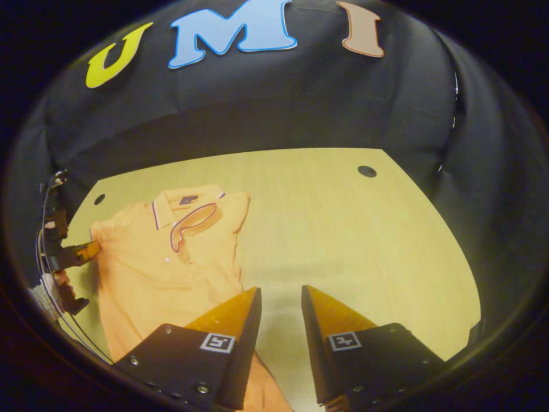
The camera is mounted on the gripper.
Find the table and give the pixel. <359, 240>
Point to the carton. carton not visible
